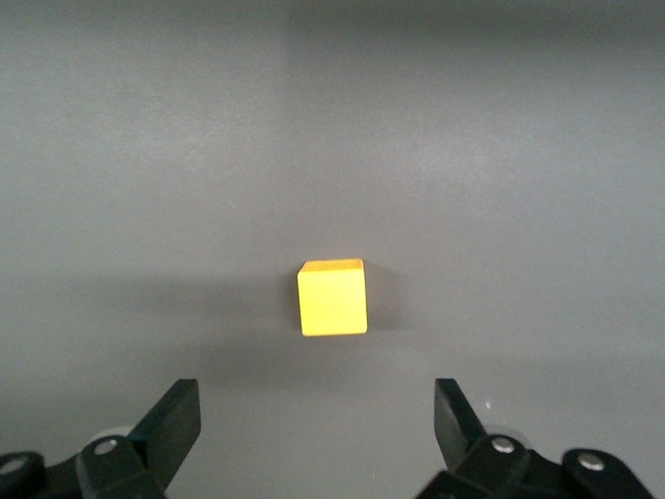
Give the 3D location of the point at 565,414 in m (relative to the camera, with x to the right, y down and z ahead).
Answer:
(0.208, 0.147, 0.360)

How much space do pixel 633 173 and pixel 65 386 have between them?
0.533m

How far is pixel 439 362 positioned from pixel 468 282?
76 millimetres

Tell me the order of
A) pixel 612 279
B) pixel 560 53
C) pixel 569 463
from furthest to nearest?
pixel 612 279 → pixel 560 53 → pixel 569 463

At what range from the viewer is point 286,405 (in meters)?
0.365

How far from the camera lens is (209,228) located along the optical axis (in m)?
0.345

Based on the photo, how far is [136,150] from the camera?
1.107ft

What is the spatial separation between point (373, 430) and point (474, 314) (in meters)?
0.140

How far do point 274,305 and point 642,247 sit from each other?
0.319 metres

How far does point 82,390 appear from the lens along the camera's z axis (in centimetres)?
36.8

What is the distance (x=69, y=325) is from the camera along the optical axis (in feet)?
1.180

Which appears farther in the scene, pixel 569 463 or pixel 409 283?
pixel 409 283

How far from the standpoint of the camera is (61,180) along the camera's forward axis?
34.2 centimetres

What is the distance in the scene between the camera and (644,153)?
32.9 cm

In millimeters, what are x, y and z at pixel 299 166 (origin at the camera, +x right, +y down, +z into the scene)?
(-30, -70, 336)

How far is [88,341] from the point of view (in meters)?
0.361

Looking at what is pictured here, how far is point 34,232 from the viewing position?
349 millimetres

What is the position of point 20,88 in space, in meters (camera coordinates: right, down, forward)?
(-0.263, -0.136, 0.333)

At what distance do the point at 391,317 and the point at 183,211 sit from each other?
0.660 ft

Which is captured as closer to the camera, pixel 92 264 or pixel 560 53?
pixel 560 53

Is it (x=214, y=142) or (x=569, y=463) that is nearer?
(x=569, y=463)

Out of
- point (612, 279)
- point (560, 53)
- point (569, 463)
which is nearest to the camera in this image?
point (569, 463)

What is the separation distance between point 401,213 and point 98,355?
0.300 m
